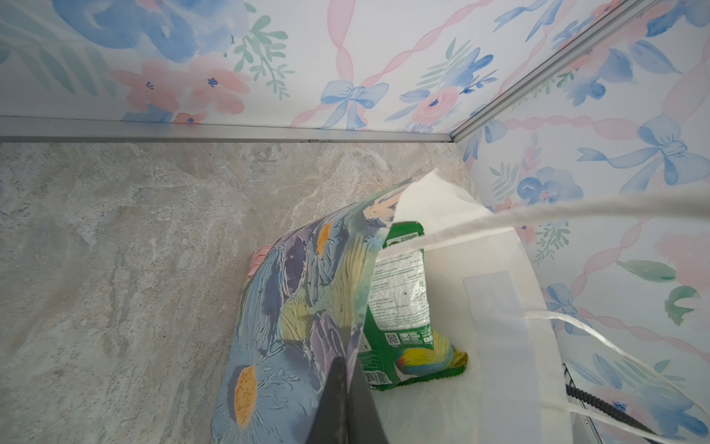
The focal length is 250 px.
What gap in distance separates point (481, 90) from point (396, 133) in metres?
0.25

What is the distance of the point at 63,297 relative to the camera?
0.23 metres

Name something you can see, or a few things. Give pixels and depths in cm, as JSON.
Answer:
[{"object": "green pouch", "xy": [399, 307], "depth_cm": 17.0}, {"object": "floral wall", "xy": [355, 95], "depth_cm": 46.2}]

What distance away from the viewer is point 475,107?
0.73 m

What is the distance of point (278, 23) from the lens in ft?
0.95

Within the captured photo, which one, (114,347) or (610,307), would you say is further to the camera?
(610,307)

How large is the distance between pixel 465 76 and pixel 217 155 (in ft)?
1.77

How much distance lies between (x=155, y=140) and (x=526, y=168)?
2.842ft

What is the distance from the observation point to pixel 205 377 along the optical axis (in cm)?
26.8

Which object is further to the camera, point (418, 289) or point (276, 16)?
point (276, 16)

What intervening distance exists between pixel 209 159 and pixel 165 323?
0.655 feet

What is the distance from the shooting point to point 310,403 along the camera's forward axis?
98 mm

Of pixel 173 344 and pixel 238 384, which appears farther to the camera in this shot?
pixel 173 344

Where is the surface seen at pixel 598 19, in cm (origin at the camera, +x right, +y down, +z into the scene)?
(56.0, -43.6, 55.9)

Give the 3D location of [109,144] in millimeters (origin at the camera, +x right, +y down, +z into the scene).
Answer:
(-278, -90, 287)

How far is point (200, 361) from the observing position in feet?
0.89

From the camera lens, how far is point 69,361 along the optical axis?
0.721 feet

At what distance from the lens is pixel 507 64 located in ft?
1.92
